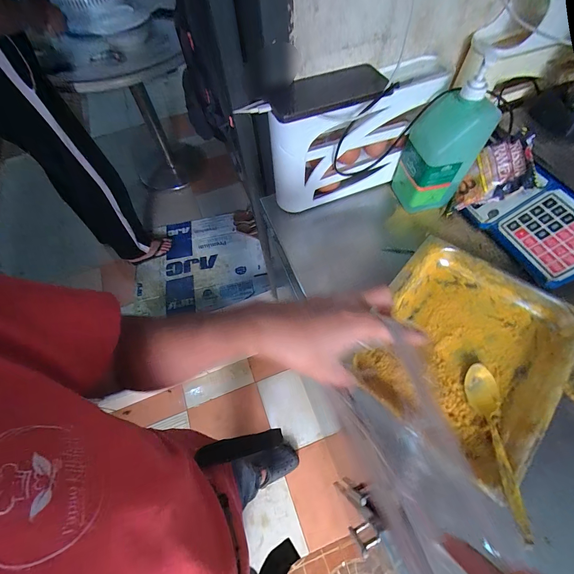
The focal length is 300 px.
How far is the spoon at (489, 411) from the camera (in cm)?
35.1
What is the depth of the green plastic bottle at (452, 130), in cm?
46.5
